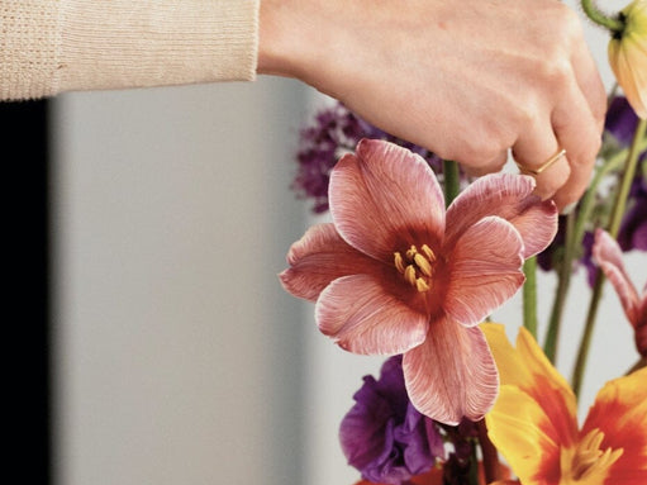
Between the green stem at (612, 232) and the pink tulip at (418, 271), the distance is 13.7 cm.
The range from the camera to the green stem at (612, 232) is 118.1 cm.
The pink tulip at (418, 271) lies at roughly 107.8 cm from the camera.
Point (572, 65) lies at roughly 111.0 cm from the camera.
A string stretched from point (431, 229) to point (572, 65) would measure 9.9 cm.
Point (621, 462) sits 111.0 cm from the camera.
